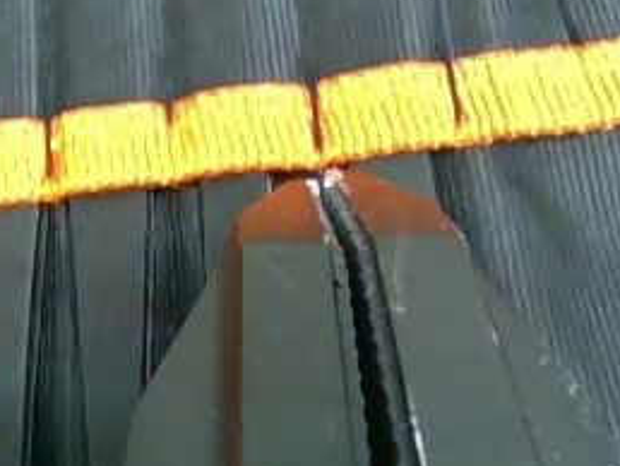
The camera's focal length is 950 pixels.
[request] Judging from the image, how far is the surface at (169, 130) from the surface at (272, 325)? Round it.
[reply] 0.05 m.
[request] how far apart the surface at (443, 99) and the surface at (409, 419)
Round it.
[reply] 0.05 m.
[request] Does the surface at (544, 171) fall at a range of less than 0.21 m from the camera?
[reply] Yes.
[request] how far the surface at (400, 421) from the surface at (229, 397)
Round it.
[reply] 0.01 m.
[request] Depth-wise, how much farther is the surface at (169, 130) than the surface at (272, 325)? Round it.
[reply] 0.04 m.
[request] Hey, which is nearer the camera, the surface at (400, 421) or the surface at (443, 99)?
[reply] The surface at (400, 421).
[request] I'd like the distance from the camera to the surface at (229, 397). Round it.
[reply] 0.07 m.
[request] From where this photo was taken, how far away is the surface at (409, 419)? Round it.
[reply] 0.07 m.
